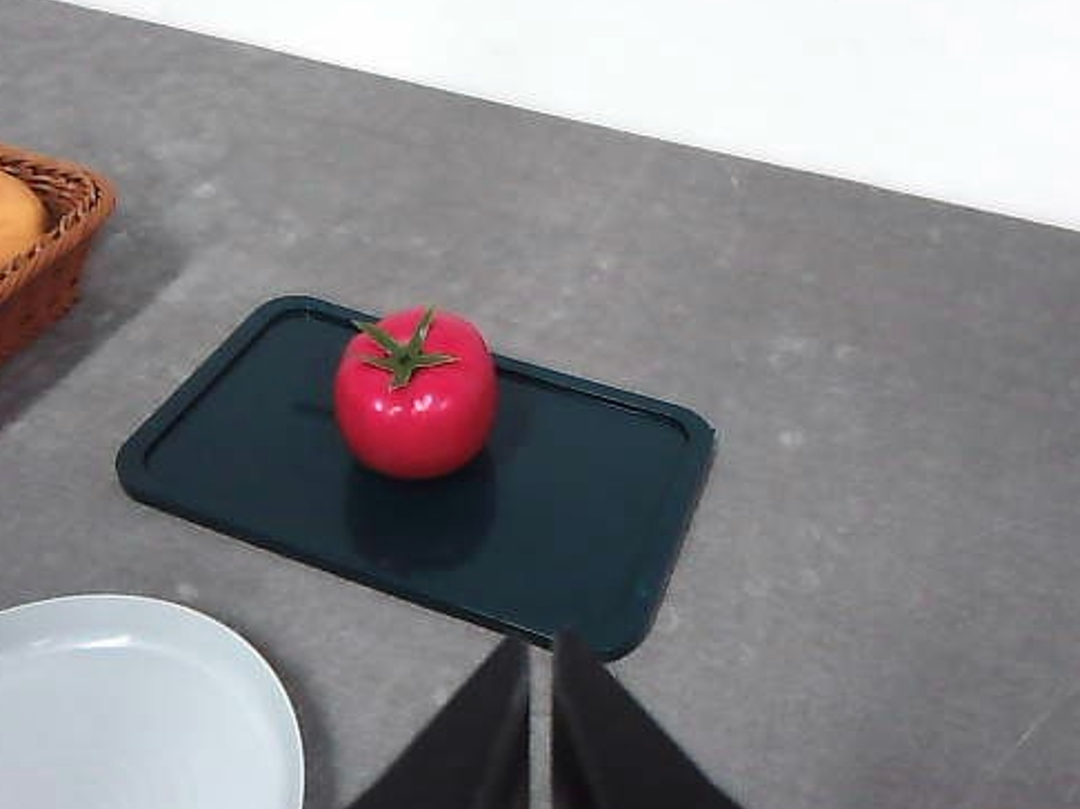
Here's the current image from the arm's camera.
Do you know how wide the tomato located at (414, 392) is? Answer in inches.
The tomato located at (414, 392): about 3.0 inches.
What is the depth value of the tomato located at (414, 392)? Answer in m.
The depth is 0.452 meters.
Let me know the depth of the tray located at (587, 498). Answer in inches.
I'd estimate 19.3 inches.
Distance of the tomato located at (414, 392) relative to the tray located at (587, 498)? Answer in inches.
My estimate is 4.0 inches.
